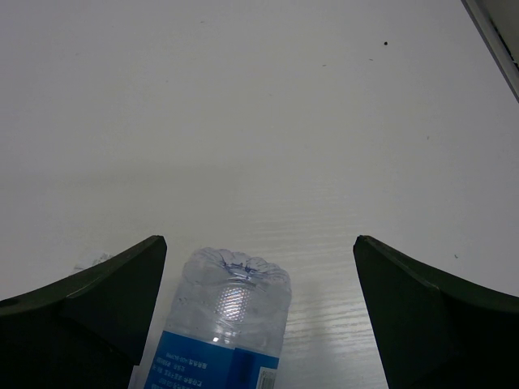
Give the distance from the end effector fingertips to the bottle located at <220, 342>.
It measures 47 millimetres.
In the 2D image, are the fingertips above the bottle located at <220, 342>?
Yes.
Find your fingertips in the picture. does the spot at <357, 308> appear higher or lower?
In the picture, the spot at <357, 308> appears lower than the fingertips.
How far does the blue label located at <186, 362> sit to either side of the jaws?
For the blue label located at <186, 362>: 32 millimetres to the left.
